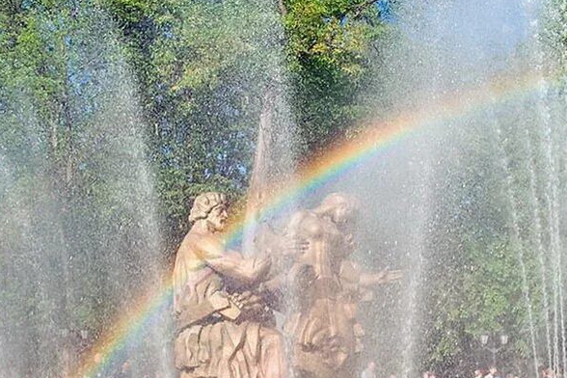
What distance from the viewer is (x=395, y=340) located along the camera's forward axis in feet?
133

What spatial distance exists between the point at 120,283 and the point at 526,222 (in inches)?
513

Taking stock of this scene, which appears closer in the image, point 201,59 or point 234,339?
point 234,339

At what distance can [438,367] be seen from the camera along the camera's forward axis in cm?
3972

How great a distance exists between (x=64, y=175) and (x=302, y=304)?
60.4 ft

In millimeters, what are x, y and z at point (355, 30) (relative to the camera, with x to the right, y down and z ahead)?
(2128, -4682, 32444)

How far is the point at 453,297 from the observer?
35.3 metres

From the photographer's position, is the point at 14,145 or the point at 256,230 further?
the point at 14,145

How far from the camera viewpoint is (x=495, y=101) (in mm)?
33873

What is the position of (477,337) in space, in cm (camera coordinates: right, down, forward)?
(649, 498, 3612)

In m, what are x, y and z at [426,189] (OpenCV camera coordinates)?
(4.55, 0.01, 34.62)

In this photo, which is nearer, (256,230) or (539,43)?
(256,230)

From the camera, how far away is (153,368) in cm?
3224

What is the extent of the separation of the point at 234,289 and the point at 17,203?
17.4 meters

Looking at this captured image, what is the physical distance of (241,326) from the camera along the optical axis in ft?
42.3

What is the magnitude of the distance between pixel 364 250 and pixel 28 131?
11514mm

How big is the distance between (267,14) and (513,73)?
7.56 metres

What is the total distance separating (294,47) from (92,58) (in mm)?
5767

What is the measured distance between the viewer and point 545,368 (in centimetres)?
3350

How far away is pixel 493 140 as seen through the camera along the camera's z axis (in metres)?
33.8

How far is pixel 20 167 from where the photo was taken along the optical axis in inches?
1182
